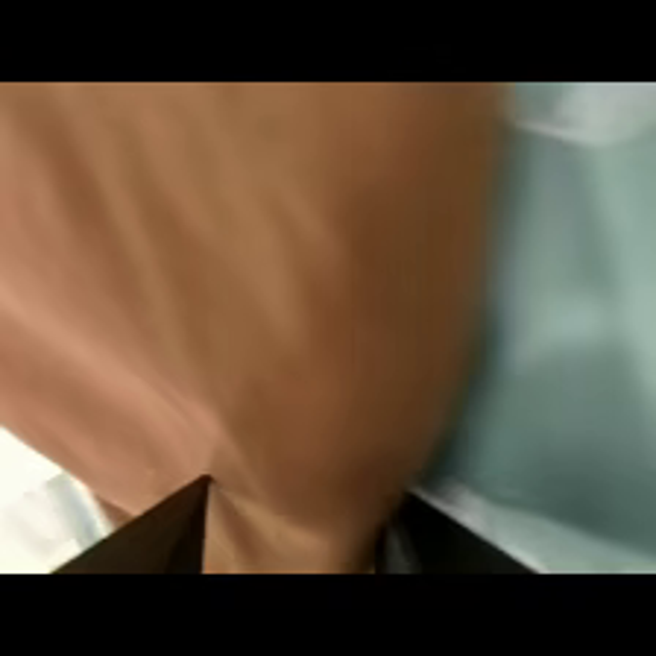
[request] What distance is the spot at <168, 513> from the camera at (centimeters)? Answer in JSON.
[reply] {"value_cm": 16.2}
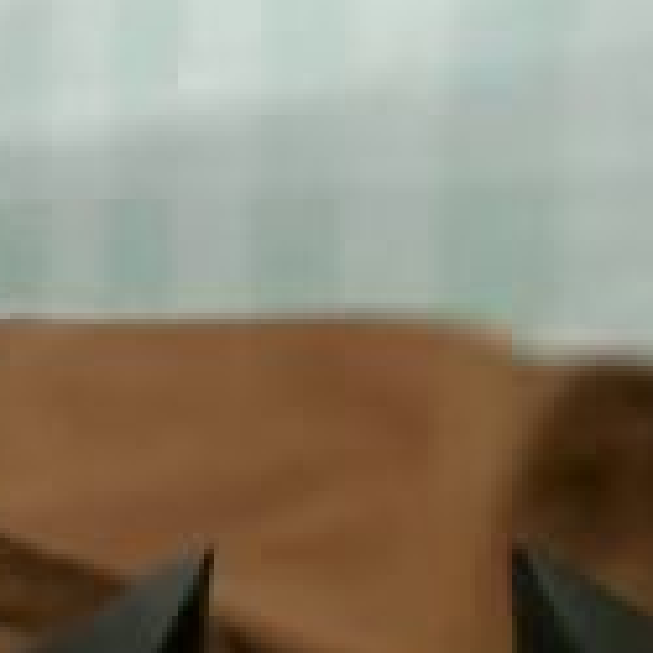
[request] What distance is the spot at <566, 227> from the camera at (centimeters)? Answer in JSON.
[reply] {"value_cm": 32.5}
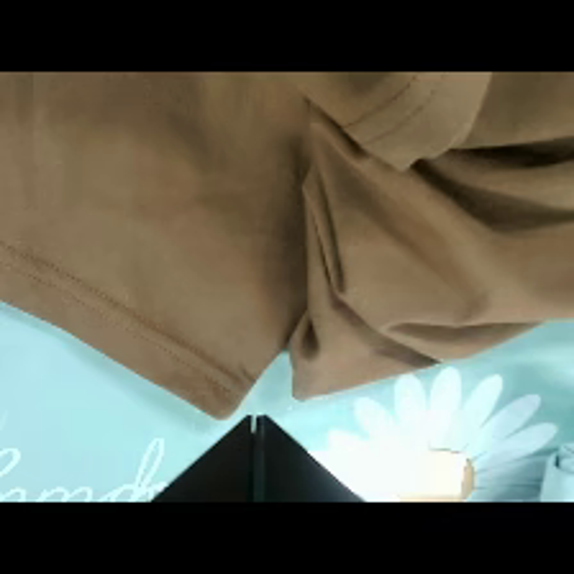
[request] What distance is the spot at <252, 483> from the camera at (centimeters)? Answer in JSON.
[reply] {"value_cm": 17.7}
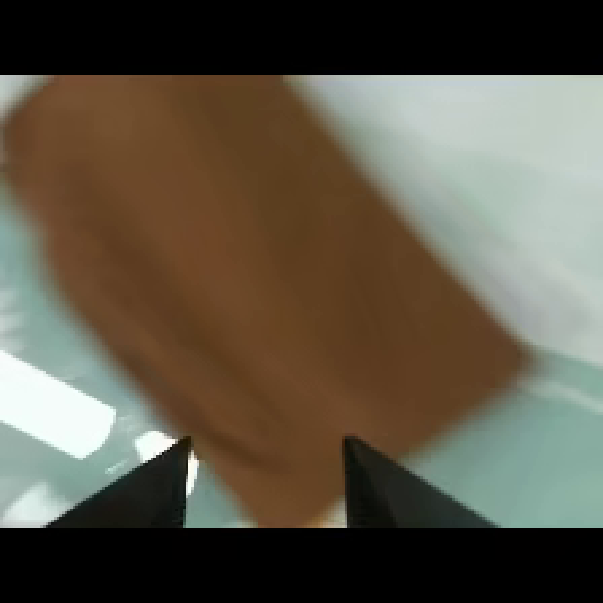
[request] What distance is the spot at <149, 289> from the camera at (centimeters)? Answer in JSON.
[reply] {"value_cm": 38.1}
